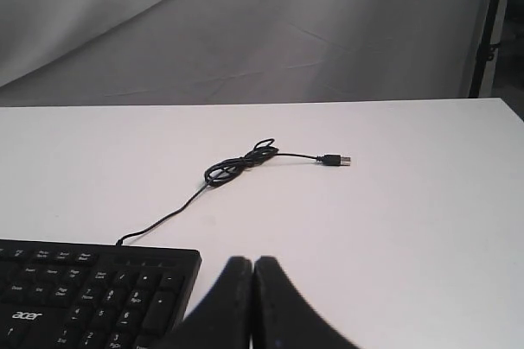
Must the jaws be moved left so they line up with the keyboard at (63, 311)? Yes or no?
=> yes
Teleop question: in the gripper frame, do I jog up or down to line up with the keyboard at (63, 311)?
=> down
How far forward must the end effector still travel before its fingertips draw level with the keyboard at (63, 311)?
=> 16.8 cm
